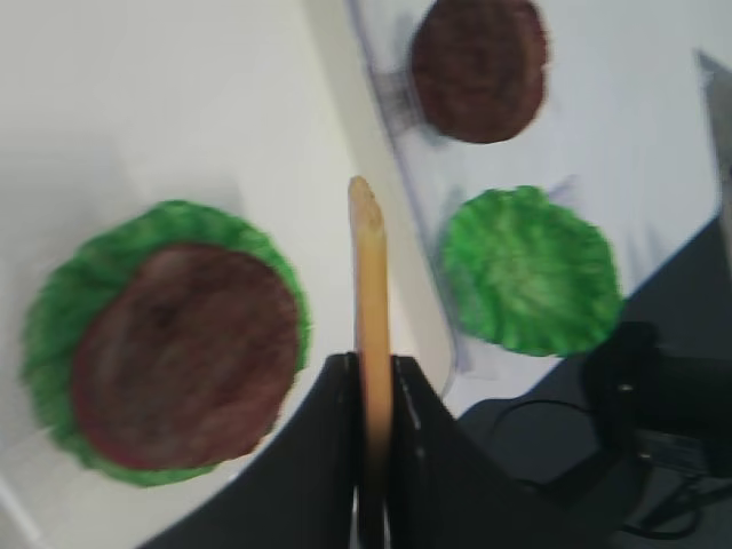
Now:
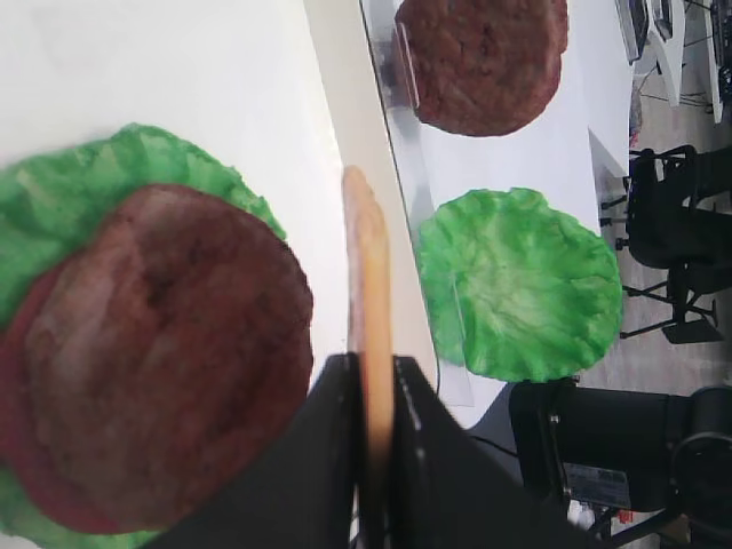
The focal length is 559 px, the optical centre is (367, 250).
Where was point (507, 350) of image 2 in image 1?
[532, 328]
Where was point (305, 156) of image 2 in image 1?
[320, 180]
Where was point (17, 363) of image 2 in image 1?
[82, 364]
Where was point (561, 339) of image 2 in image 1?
[573, 318]
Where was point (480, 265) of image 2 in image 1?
[499, 255]
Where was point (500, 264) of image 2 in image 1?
[515, 254]
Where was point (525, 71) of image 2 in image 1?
[511, 86]
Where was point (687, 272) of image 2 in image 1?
out of view
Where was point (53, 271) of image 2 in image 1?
[100, 307]
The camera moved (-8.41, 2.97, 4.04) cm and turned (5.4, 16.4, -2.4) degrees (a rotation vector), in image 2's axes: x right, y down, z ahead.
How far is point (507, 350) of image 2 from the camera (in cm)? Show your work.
Same point in image 1: (532, 328)
Lens distortion: small
Without the rotation = (532, 328) rotated by (-5.4, -16.4, 2.4) degrees = (364, 382)
Parallax in x = 364 - 507 = -143 px
Pixels from centre = 364 - 367 = -3 px
Depth = (focal length × move right - pixels from centre × move ahead) / parallax = (559 × (-8.41) - (-3) × 4.04) / (-143) = (-4701.19 - (-12.12)) / (-143) = -4689.07 / (-143) = 32.8 cm
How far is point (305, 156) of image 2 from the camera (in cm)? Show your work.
Same point in image 1: (320, 180)
Lens distortion: small
Without the rotation = (320, 180) rotated by (-5.4, -16.4, 2.4) degrees = (153, 225)
Parallax in x = 153 - 305 = -152 px
Pixels from centre = 153 - 367 = -214 px
Depth = (focal length × move right - pixels from centre × move ahead) / parallax = (559 × (-8.41) - (-214) × 4.04) / (-152) = (-4701.19 - (-864.56)) / (-152) = -3836.63 / (-152) = 25.2 cm
